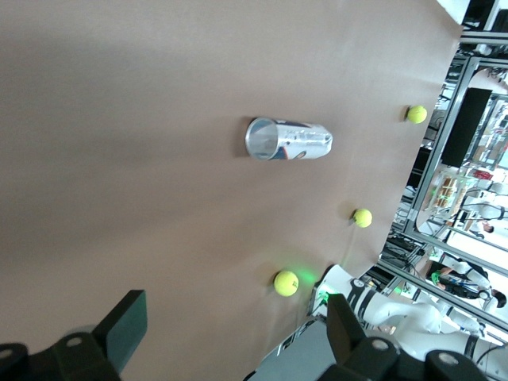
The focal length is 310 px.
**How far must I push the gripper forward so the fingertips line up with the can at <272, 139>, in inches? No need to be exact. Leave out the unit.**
15

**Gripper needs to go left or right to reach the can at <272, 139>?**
right

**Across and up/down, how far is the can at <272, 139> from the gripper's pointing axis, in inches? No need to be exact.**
1 right, 5 up

